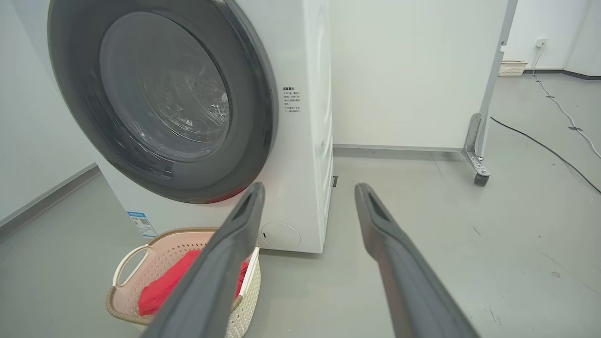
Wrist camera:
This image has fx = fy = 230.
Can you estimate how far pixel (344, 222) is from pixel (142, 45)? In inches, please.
It comes to 26.2 in.
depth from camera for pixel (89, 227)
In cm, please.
Approximately 80.1 cm.
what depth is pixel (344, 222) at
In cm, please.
73.1 cm.
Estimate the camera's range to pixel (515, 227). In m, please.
Depth: 0.656 m.
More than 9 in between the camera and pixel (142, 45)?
Yep
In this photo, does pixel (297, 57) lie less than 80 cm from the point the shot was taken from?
Yep
